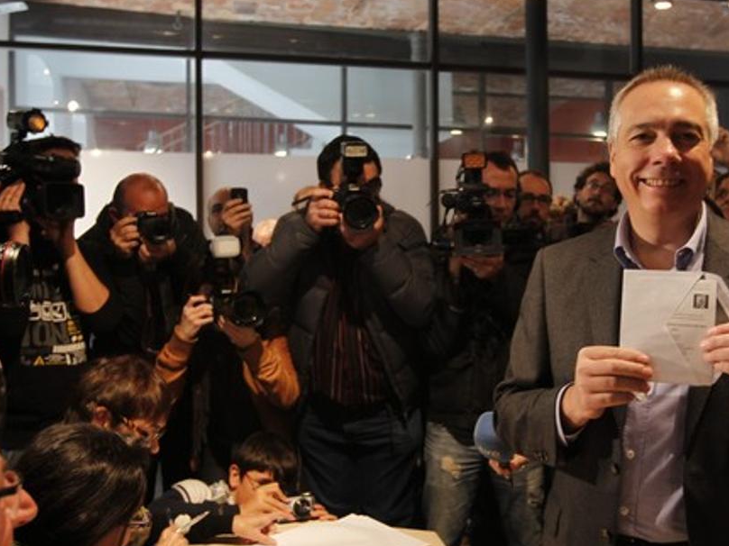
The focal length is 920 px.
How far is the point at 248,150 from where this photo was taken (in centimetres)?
729

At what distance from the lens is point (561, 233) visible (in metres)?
3.70

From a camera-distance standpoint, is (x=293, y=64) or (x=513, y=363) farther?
(x=293, y=64)

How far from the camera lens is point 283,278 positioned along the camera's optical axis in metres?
3.00

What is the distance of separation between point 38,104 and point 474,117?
3.42 m

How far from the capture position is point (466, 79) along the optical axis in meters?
7.76

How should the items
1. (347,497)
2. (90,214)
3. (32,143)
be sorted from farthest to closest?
(90,214) → (347,497) → (32,143)

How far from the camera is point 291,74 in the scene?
7.46 metres

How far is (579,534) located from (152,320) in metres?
2.01

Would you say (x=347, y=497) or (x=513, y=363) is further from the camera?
(x=347, y=497)

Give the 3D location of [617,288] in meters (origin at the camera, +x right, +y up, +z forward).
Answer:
(0.42, -0.03, 1.51)

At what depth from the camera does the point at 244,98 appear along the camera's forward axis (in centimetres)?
741

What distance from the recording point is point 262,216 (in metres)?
7.16

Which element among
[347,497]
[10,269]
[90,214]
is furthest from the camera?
[90,214]

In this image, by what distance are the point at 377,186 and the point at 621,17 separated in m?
5.96

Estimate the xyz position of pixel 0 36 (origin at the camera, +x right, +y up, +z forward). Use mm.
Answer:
(-2661, 1736, 6938)

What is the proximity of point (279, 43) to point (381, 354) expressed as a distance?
4.99m

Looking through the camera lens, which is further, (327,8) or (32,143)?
(327,8)

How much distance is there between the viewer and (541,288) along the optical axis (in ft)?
5.28

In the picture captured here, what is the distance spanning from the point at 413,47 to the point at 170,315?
511cm

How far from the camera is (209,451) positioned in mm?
3183

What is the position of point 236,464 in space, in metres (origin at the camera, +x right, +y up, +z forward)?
(-0.37, -0.56, 2.75)

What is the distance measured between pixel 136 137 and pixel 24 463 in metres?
5.59
